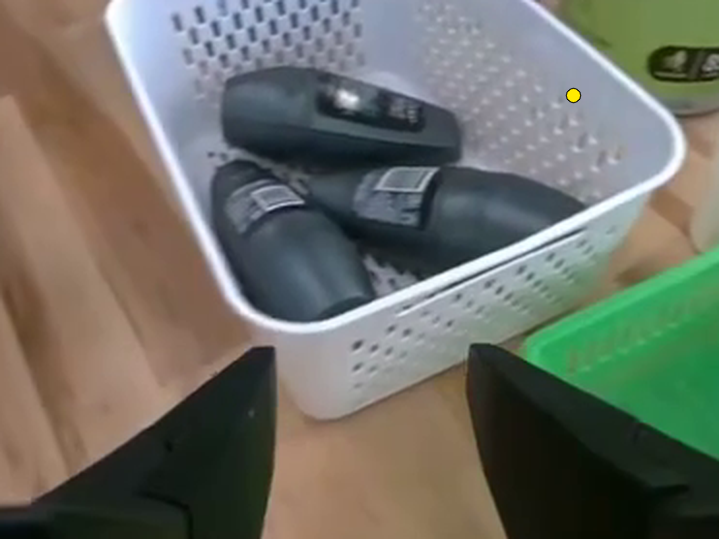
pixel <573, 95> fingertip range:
0.163 m
